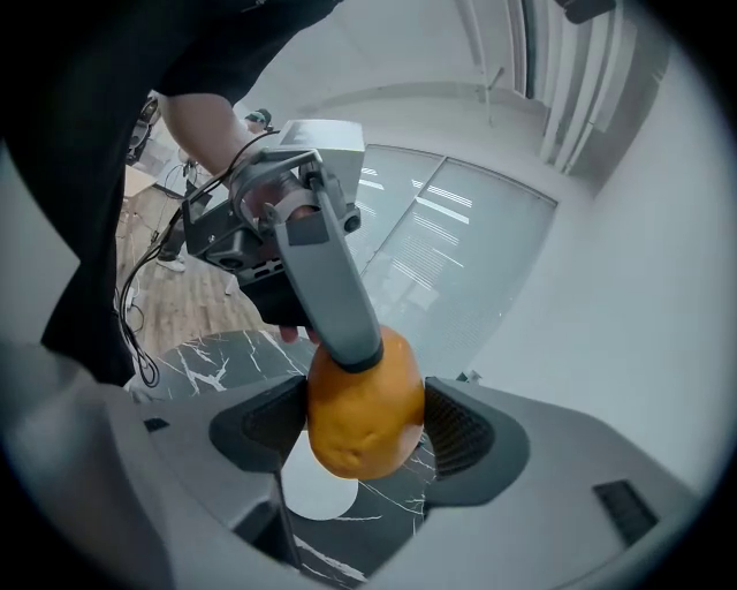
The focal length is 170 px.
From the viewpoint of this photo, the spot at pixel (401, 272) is 140.4 cm away.
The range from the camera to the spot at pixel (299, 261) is 9.1 cm.
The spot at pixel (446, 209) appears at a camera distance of 132.9 cm.
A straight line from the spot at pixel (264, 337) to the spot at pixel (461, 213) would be 156.0 cm long.
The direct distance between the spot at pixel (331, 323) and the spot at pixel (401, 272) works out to 135.8 cm.
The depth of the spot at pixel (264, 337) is 43.9 cm.
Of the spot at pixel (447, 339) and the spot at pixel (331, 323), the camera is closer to the spot at pixel (331, 323).
